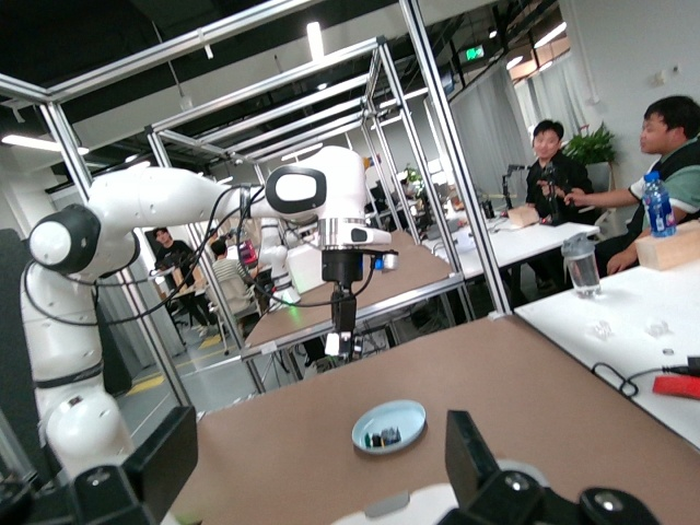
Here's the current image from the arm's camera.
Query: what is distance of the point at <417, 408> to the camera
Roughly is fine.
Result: 1039 millimetres
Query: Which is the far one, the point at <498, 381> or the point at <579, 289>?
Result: the point at <579, 289>
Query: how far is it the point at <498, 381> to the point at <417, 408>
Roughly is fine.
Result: 219 millimetres
